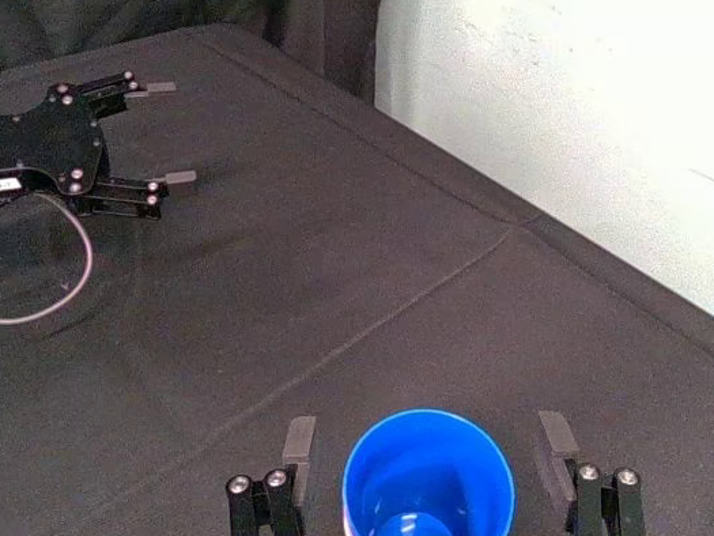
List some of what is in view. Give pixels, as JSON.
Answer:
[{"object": "blue cup", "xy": [429, 486]}]

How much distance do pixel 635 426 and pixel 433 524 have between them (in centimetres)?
14.7

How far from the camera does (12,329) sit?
0.39 m

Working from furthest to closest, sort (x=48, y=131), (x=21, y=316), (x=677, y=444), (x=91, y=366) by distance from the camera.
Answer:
(x=21, y=316) > (x=91, y=366) > (x=48, y=131) > (x=677, y=444)

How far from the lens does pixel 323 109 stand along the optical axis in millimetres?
609

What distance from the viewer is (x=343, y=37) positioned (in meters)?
0.82

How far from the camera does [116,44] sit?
2.413ft

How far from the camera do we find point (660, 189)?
646 mm

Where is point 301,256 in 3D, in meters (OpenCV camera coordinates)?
(-0.045, -0.009, 0.440)

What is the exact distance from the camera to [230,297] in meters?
0.41

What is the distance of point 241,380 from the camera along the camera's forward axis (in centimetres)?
35.6

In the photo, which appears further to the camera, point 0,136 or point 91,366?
point 91,366

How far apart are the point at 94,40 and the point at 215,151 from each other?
0.32 metres

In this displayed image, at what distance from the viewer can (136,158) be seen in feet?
1.78

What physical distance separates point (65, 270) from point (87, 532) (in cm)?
21.4

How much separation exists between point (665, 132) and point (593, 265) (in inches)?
11.83

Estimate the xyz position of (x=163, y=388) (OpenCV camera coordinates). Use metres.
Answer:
(-0.124, 0.078, 0.354)

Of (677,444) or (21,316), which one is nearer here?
(677,444)
